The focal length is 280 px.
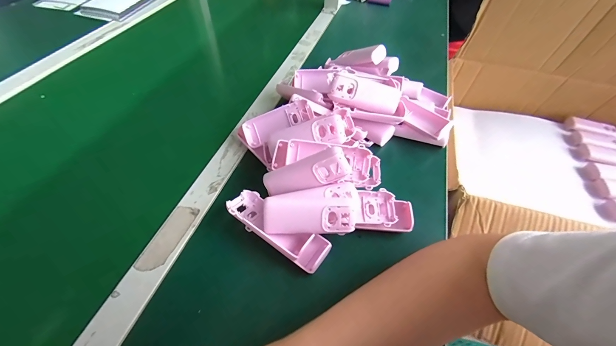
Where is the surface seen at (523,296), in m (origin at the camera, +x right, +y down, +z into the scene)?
(0.167, 0.096, 0.215)

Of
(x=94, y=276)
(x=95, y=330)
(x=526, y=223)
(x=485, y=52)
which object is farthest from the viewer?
(x=94, y=276)

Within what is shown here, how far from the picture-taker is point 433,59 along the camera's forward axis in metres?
0.69

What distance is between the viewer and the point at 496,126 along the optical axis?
706 millimetres

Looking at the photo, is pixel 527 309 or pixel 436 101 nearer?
pixel 527 309

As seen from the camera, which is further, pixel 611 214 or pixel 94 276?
pixel 94 276

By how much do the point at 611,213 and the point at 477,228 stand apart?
1.132 feet

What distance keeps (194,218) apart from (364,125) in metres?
0.28

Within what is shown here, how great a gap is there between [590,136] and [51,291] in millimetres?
1268

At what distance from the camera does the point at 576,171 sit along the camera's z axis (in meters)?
0.59

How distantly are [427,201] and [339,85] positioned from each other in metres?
0.21

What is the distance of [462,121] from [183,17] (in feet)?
2.80

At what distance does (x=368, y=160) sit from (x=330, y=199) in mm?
74

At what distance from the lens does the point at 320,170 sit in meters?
0.32

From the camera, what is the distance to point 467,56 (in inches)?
25.32

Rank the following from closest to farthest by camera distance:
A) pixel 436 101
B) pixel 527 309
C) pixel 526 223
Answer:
pixel 527 309 < pixel 526 223 < pixel 436 101

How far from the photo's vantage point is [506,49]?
0.62m

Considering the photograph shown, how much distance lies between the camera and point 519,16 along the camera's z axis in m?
0.55

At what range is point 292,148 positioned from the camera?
1.150ft

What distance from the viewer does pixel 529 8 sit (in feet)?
1.75

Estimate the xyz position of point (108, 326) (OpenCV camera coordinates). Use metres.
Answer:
(-0.200, 0.154, 0.275)

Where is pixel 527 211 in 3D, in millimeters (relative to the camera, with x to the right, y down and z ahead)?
(305, 53, 383)
